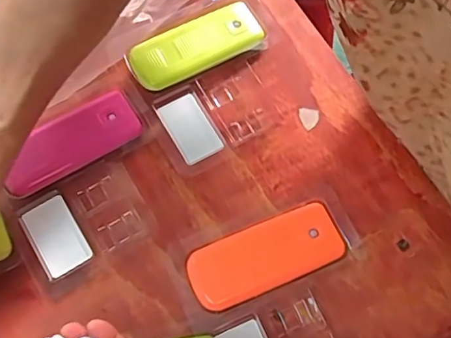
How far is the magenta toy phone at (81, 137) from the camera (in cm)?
38.0
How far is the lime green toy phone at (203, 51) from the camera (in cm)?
40.5
